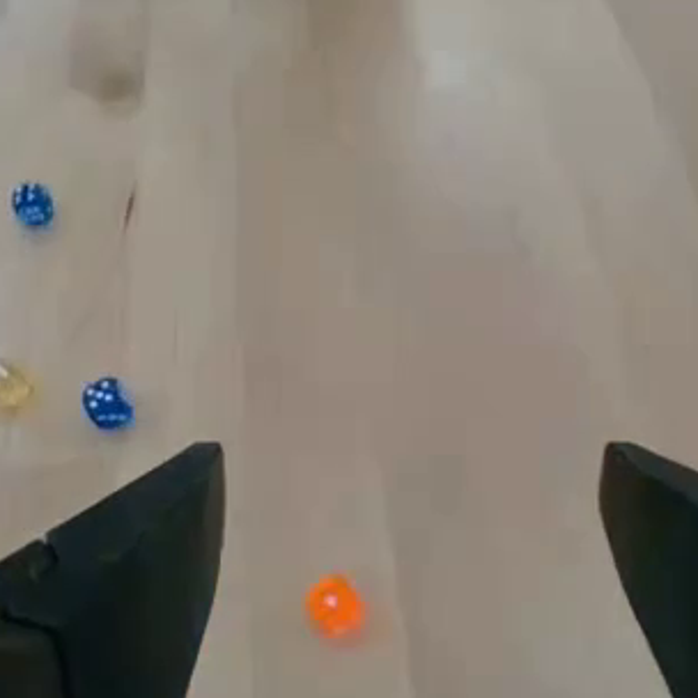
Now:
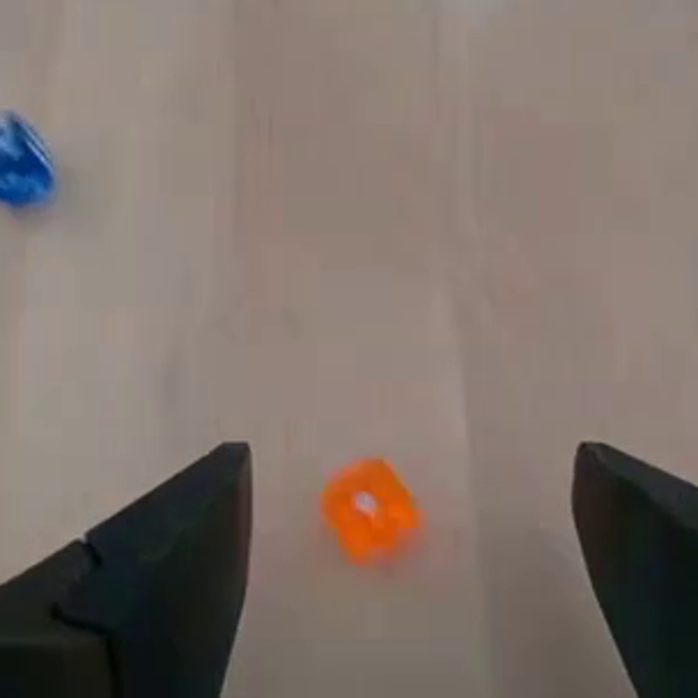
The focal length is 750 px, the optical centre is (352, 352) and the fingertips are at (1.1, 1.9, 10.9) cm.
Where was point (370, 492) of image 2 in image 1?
[334, 594]
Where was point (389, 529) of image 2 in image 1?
[345, 619]
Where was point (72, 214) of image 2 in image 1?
[145, 435]
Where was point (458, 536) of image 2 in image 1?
[392, 629]
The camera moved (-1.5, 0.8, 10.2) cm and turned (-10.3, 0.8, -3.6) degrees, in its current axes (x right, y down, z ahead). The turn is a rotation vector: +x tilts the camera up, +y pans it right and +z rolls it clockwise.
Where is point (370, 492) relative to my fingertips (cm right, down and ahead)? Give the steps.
In image 1: (334, 594)
Lens distortion: small
With the camera's turn undone = (334, 594) rotated by (10.3, -0.8, 3.6) degrees = (314, 450)
Shift in x = 314 - 370 = -56 px
Pixels from centre = 314 - 352 = -38 px
Depth = (focal length * move right - pixels from centre * move ahead) / shift = (750 * (-1.5) - (-38) * 10.2) / (-56) = (-1125 - (-387.6)) / (-56) = -737.4 / (-56) = 13.2 cm
Right of the camera = (x - centre x) * depth / focal length = (370 - 352) * 13.2 / 750 = 0.3 cm
Down from the camera = (y - centre y) * depth / focal length = (492 - 352) * 13.2 / 750 = 2.5 cm
Offset = (right, down, depth) - fingertips = (0.3, 2.5, 13.2) - (1.1, 1.9, 10.9) = (-0.8, 0.6, 2.3) cm
Would the fingertips close on that exact spot? no
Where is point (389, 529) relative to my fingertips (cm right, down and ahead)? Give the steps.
In image 1: (345, 619)
Lens distortion: small
With the camera's turn undone = (345, 619) rotated by (10.3, -0.8, 3.6) degrees = (323, 474)
Shift in x = 323 - 389 = -66 px
Pixels from centre = 323 - 352 = -29 px
Depth = (focal length * move right - pixels from centre * move ahead) / shift = (750 * (-1.5) - (-29) * 10.2) / (-66) = (-1125 - (-295.8)) / (-66) = -829.2 / (-66) = 12.6 cm
Right of the camera = (x - centre x) * depth / focal length = (389 - 352) * 12.6 / 750 = 0.6 cm
Down from the camera = (y - centre y) * depth / focal length = (529 - 352) * 12.6 / 750 = 3.0 cm
Offset = (right, down, depth) - fingertips = (0.6, 3.0, 12.6) - (1.1, 1.9, 10.9) = (-0.5, 1.1, 1.7) cm
Would the fingertips close on that exact spot? maybe
